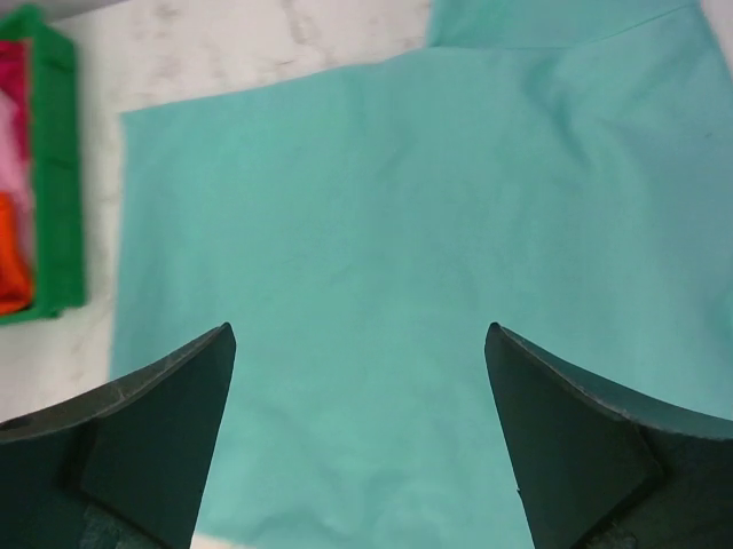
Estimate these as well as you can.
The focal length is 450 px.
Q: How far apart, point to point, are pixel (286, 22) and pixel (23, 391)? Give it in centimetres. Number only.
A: 55.0
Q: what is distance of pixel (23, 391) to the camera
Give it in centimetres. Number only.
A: 56.5
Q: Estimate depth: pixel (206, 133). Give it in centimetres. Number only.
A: 46.0
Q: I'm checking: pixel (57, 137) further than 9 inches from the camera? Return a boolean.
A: True
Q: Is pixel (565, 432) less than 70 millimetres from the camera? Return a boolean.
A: False
